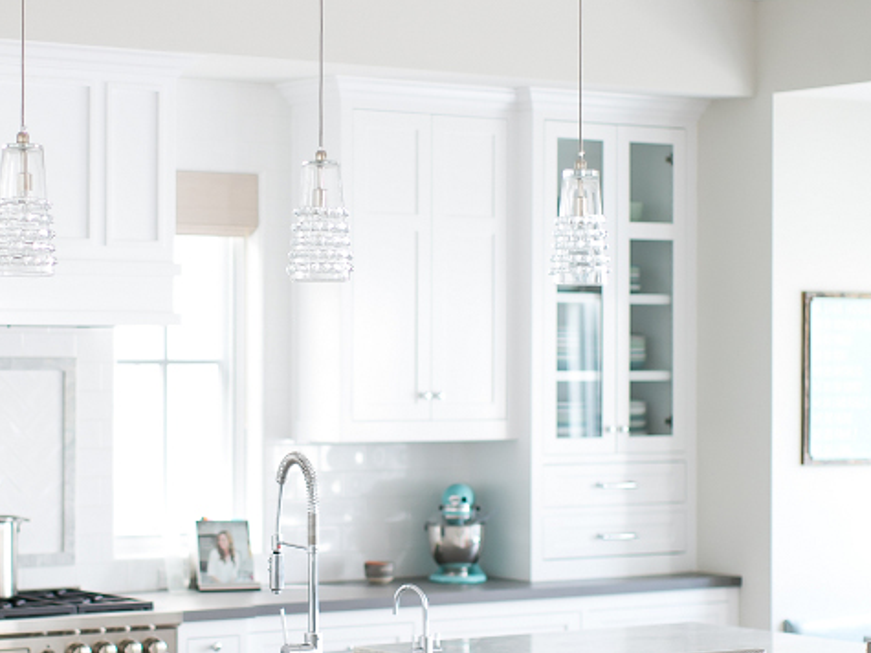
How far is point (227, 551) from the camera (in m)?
6.34
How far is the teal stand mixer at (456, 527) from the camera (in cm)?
667.2
